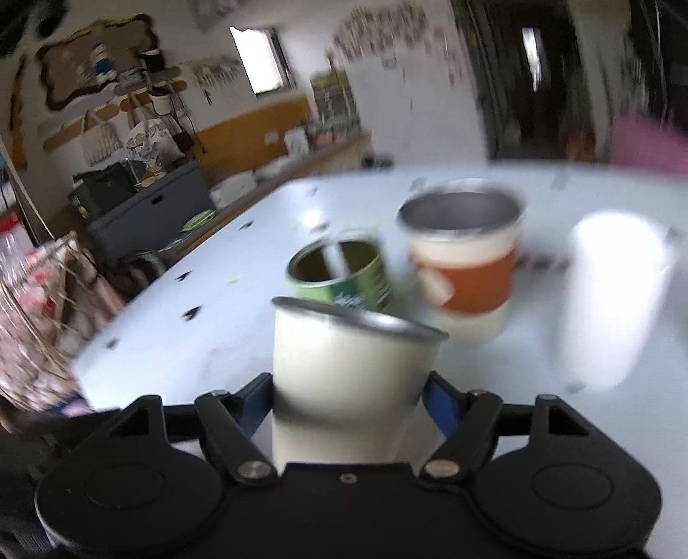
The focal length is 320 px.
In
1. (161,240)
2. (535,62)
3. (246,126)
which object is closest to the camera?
(161,240)

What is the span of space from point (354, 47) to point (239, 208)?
1891 millimetres

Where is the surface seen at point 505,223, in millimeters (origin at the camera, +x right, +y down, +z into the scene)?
(85, -42, 159)

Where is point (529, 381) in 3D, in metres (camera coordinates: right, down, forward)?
(0.118, 0.055, 0.185)

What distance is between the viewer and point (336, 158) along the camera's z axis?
2371mm

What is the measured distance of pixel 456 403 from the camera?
0.304 feet

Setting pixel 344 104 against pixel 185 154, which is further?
pixel 344 104

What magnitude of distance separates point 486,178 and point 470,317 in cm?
37.6

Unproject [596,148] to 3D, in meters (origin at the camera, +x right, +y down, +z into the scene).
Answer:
(1.944, -1.194, 1.773)

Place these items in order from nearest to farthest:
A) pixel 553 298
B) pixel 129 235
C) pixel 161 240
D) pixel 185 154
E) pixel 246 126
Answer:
pixel 553 298
pixel 129 235
pixel 161 240
pixel 185 154
pixel 246 126

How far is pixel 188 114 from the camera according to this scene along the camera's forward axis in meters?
1.78

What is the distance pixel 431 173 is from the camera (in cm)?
55.5

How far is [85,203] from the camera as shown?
43.57 inches

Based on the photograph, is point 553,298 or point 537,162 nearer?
point 553,298

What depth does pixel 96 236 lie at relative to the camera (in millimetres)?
1191

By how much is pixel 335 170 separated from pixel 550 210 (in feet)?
7.39

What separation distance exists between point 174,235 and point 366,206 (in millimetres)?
1439

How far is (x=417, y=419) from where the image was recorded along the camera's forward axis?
19.2 centimetres

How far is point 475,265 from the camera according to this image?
0.574ft

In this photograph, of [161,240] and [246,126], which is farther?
[246,126]

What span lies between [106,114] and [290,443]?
7.331ft

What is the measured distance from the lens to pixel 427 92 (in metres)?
2.22

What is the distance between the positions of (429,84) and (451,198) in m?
2.66
